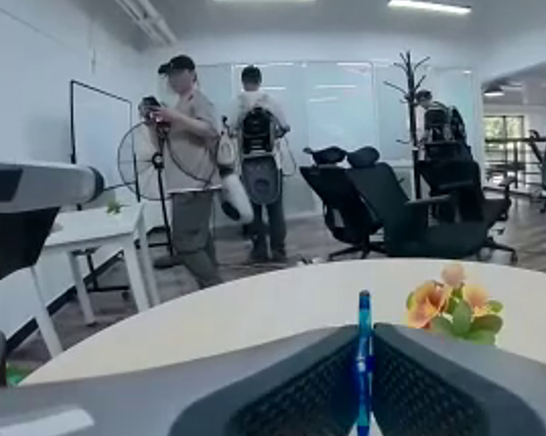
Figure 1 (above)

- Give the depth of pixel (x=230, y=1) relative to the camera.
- 4.10 m
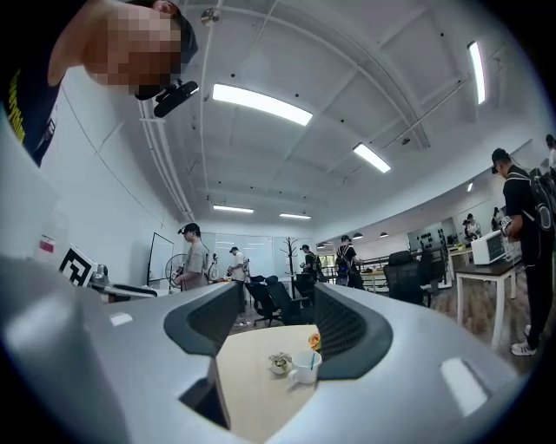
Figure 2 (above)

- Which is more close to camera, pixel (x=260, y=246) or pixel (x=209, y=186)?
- pixel (x=209, y=186)
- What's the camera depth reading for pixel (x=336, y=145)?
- 2.74 m
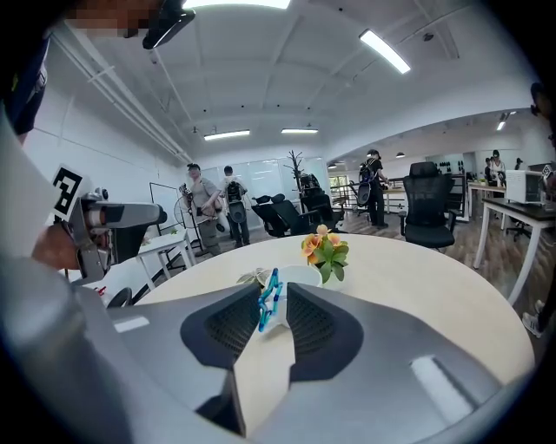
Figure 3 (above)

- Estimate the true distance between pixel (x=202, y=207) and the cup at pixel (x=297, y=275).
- 1.87 m
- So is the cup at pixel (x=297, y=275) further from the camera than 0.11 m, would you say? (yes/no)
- yes
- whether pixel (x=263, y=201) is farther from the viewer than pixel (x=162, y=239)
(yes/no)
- yes
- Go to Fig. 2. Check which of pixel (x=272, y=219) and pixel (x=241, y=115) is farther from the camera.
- pixel (x=272, y=219)
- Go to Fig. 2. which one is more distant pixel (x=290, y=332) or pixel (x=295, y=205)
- pixel (x=295, y=205)
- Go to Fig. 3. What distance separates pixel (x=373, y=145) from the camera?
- 3.28 m
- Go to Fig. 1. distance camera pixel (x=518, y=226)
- 2.65 m
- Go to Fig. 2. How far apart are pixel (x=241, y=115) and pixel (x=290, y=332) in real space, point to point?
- 3.10 m
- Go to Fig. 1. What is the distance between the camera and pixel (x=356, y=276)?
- 0.68 m
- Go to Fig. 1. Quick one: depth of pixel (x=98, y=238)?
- 1.36 m
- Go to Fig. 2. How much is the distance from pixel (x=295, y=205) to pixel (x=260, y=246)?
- 2.20 m
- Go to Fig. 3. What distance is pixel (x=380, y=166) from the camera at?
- 2.17 m
